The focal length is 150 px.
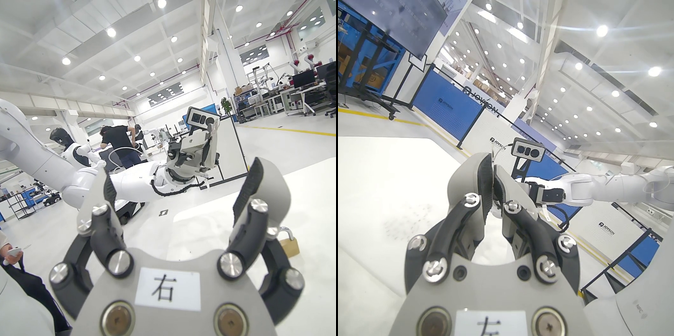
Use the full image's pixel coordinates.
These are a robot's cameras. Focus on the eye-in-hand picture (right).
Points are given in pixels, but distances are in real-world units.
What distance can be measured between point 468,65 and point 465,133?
12.632ft

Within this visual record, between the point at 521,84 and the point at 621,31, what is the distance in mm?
3722

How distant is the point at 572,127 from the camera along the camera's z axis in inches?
260.35

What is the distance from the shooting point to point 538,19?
352.1cm

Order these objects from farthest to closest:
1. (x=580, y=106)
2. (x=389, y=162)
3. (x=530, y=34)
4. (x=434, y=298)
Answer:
1. (x=580, y=106)
2. (x=530, y=34)
3. (x=389, y=162)
4. (x=434, y=298)

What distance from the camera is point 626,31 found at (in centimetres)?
279.7

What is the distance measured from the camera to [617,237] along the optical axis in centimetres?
357.9

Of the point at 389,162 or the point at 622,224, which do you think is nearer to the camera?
the point at 389,162

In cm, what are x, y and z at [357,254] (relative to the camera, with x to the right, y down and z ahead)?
(-23.7, 13.9, 21.1)

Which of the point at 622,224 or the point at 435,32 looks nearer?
the point at 435,32

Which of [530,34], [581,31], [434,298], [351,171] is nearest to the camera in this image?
[434,298]

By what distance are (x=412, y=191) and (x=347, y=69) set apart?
8.963 ft

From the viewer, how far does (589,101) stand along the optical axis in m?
5.234

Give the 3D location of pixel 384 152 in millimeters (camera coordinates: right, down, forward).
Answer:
(-392, -50, 452)

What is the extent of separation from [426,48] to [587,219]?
4741mm

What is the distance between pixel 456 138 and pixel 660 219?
5.731 m

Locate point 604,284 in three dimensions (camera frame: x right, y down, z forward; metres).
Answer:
(1.796, 2.108, 2.688)

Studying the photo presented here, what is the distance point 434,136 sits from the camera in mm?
3277

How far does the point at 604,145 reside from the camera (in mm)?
6442

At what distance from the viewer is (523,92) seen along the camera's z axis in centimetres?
548.7

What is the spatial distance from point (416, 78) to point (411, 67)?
0.993ft

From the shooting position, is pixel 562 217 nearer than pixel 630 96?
Yes

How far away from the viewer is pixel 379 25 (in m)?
1.562
